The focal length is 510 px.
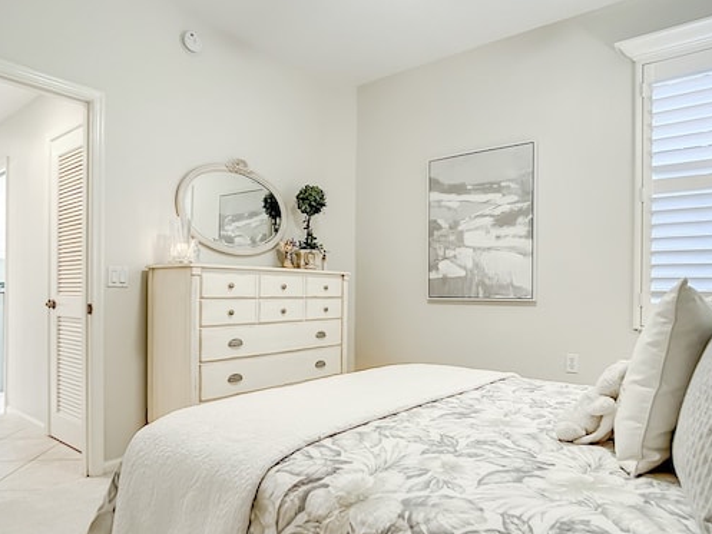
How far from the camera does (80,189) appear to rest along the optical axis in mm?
3253

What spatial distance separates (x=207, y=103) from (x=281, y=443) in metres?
2.74

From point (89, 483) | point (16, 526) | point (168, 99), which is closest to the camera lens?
point (16, 526)

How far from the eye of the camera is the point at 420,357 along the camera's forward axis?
12.5ft

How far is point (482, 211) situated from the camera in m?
3.52

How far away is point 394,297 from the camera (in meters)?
4.01

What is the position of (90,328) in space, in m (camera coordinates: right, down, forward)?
(-1.42, 0.33, 2.69)

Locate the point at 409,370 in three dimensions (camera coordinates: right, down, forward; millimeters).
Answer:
(227, 443, 2165)

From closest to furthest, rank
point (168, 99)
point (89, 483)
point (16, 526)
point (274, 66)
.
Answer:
point (16, 526) < point (89, 483) < point (168, 99) < point (274, 66)

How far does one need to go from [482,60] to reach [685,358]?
3.04 metres

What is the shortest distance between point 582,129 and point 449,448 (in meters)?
2.63

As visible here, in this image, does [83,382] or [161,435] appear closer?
[161,435]

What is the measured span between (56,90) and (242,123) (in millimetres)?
1222

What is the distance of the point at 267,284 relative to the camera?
9.89ft

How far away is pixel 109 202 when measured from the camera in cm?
277

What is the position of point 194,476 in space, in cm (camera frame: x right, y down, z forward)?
(-36, 47, 112)

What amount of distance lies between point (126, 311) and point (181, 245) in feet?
1.58

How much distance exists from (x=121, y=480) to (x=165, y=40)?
105 inches

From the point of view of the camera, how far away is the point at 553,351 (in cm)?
319

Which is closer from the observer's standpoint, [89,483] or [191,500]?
[191,500]

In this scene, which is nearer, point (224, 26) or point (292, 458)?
point (292, 458)

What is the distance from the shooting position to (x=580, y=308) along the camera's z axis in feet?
10.2

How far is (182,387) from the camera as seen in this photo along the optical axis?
8.61 feet
